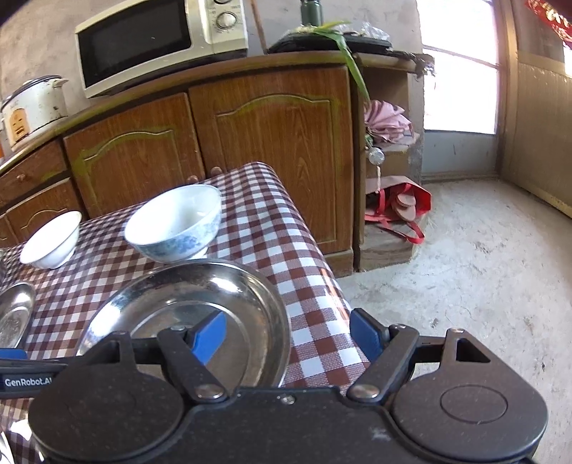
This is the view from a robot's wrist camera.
Q: Tell me how far into the scene the spot at column 300, row 358 sits, measured from the camera. [cm]
A: 19.3 centimetres
Q: Please tell me the depth of the spot at column 512, row 295 as seen from the camera. [cm]
A: 68.3 centimetres
Q: Estimate how far from the lens the spot at column 183, row 208 is. [cm]
A: 35.0 centimetres
Q: Check the photo: how much farther is the spot at column 369, row 186 than the spot at column 462, row 339 in cm?
A: 76.9 centimetres
Q: Let me know whether the spot at column 449, row 214 is farther from the camera than 200 centimetres. (yes/no)
A: No
Q: The spot at column 376, row 46 is how far from the camera in cm?
A: 50.4 centimetres
Q: need distance the spot at column 376, row 46 to the spot at column 462, row 339
[cm]
A: 72.0 centimetres
